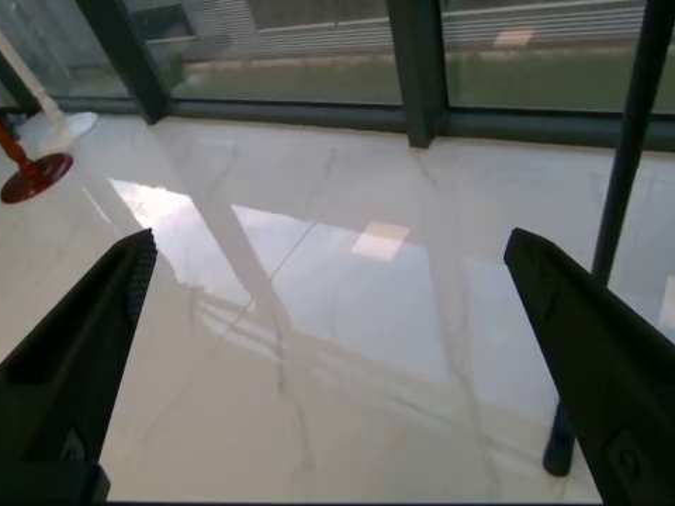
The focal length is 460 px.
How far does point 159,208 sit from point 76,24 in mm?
1691

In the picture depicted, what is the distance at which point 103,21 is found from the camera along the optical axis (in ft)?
6.940

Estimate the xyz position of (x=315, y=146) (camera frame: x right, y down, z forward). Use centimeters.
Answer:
(-9.1, -41.1, 178.0)

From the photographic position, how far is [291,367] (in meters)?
1.136

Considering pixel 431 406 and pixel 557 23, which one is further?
pixel 557 23

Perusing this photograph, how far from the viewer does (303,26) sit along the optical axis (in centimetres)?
174.4

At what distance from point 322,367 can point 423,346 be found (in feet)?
0.808

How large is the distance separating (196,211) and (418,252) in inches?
34.82

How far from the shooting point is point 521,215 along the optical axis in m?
1.276

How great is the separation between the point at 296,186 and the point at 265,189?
12.6cm

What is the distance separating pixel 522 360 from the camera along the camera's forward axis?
1.015 m

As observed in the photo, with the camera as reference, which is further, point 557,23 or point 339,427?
point 557,23

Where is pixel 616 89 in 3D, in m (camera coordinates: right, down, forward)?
(0.779, -0.462, 1.369)

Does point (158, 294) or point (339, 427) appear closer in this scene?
point (339, 427)

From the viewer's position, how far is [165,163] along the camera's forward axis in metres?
2.048

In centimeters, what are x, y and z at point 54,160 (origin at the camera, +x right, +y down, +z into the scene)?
(-171.2, -55.7, 258.2)

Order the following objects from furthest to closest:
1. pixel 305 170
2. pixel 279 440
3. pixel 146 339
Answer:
1. pixel 305 170
2. pixel 146 339
3. pixel 279 440

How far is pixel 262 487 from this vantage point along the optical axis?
92.5 centimetres

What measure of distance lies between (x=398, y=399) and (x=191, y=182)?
128.4cm

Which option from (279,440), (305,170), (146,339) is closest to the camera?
(279,440)

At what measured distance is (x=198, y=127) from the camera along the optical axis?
2.192m

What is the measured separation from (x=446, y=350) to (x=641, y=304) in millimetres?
410

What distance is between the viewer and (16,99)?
11.493ft
